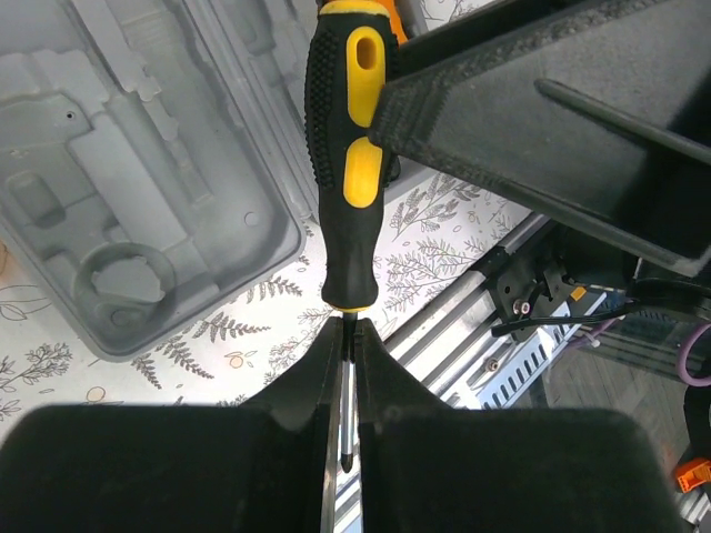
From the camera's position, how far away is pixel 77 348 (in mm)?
216

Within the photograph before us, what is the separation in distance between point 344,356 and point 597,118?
88 mm

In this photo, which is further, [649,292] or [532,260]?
[532,260]

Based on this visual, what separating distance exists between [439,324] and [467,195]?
10.0 cm

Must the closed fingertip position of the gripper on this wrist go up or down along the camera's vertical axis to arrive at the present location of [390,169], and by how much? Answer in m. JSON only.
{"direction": "up", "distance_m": 0.047}

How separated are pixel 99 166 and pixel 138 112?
0.031 metres

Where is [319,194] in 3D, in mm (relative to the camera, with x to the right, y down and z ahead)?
(-11, -22, 120)

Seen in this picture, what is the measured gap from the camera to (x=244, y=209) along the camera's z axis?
0.241m

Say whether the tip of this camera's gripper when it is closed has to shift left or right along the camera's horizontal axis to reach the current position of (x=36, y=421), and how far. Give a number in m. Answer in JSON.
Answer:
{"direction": "left", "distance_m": 0.021}

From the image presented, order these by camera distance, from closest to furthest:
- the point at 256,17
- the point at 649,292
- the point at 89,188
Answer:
the point at 89,188 → the point at 256,17 → the point at 649,292

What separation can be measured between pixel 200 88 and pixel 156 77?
2.1 centimetres

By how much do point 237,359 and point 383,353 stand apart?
0.561ft

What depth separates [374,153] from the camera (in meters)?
0.111

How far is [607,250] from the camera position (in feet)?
1.089

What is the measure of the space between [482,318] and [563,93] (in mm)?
282

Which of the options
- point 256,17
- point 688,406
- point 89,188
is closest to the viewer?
point 89,188

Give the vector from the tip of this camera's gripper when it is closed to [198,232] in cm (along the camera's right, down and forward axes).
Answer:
(-8.1, -3.9, 7.8)

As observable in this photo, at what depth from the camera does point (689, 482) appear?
0.565 meters

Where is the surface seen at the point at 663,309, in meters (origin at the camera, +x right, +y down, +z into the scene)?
(0.208, 0.025, 0.291)

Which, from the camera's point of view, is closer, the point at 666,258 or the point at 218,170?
the point at 666,258

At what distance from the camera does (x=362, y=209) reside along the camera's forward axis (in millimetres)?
118

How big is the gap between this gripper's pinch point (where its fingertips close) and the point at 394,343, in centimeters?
17.0

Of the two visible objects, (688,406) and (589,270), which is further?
(688,406)

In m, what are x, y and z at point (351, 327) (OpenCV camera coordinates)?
(-0.002, 0.017, 0.133)

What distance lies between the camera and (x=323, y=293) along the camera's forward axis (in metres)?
0.132

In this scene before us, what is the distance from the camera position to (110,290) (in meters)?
0.208

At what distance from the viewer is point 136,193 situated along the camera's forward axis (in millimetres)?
205
